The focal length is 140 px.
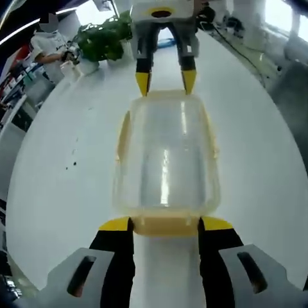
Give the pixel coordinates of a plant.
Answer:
[104,40]

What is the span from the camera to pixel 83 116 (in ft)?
1.337

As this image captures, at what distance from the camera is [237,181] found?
212 millimetres

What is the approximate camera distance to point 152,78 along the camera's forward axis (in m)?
0.419

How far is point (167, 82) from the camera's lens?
39.0cm

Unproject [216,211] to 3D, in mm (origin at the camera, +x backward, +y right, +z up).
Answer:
(-198, 105, -99)

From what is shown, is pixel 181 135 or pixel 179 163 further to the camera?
pixel 181 135

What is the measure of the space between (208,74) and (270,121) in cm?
25.6

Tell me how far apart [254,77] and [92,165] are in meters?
0.597

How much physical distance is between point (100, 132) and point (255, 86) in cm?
50.6

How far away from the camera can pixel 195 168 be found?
0.630 ft

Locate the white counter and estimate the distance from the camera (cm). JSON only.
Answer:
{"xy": [64, 186], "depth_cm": 29.3}

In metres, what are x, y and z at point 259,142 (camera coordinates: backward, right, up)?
(-0.233, 0.232, 0.027)

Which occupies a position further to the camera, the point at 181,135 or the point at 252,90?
the point at 252,90

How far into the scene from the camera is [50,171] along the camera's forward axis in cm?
33.1

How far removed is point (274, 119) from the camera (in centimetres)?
24.7

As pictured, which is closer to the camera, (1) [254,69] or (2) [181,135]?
(2) [181,135]

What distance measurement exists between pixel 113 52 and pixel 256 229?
2.534ft

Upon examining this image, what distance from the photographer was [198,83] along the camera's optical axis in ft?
1.178
